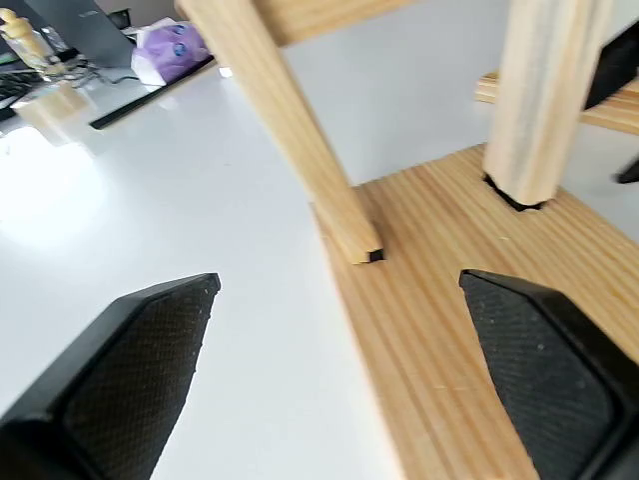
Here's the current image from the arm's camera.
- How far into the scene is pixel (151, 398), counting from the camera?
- 6.4 centimeters
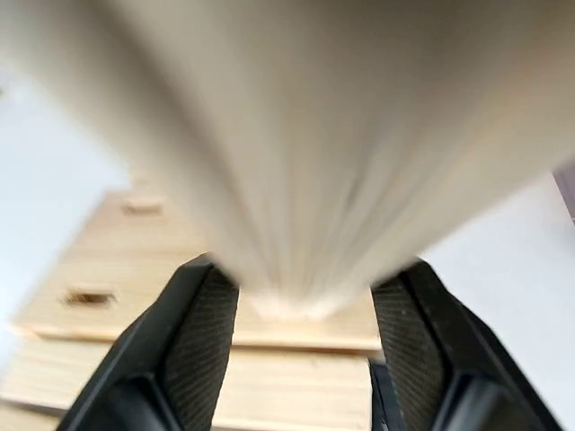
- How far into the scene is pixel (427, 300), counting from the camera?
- 6.2 centimeters
